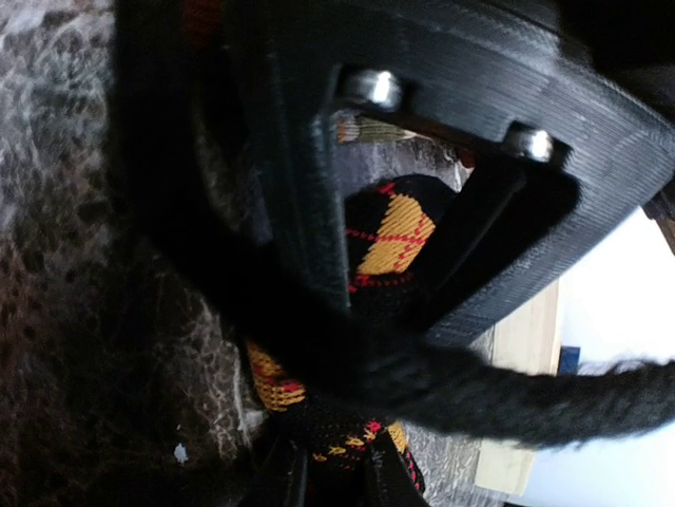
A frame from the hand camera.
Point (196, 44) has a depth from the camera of 0.068 metres.
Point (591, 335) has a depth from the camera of 0.544 metres.
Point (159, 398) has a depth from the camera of 0.065 metres.
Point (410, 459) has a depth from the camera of 0.097 metres.
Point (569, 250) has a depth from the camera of 0.046 metres.
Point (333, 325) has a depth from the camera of 0.064 metres.
